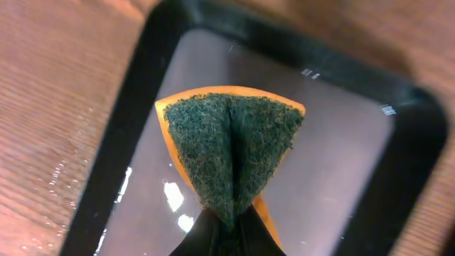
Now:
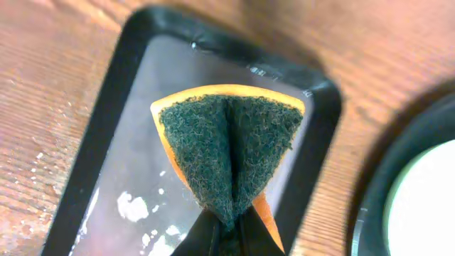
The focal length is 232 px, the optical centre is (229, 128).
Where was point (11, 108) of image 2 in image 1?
[32, 112]
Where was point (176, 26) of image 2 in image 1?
[214, 19]
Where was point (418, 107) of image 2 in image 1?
out of view
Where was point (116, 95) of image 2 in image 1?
[139, 104]
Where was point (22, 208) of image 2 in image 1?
[42, 222]
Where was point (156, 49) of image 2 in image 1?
[189, 45]
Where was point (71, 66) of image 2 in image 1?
[93, 66]
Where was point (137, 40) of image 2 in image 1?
[165, 35]
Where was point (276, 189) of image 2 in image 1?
[331, 229]
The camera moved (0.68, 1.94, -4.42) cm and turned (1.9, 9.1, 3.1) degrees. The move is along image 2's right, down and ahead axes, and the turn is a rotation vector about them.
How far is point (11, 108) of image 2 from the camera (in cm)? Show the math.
Match in image 1: (32, 112)
Lens distortion: small
Without the rotation = (32, 112) rotated by (-1.9, -9.1, -3.1) degrees = (-42, 131)
Disparity in x = -42 - 11 = -53 px
Pixels from centre = -42 - 229 = -271 px
Depth = (focal length × move right - pixels from centre × move ahead) / disparity = (232 × 0.68 - (-271) × (-4.42)) / (-53) = (157.76 - 1197.82) / (-53) = -1040.06 / (-53) = 19.6 cm
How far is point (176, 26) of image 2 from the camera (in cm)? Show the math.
Match in image 1: (214, 19)
Lens distortion: small
Without the rotation = (214, 19) rotated by (-1.9, -9.1, -3.1) degrees = (171, 28)
Disparity in x = 171 - 176 = -5 px, too small to triangulate
Depth ≈ 19.4 cm
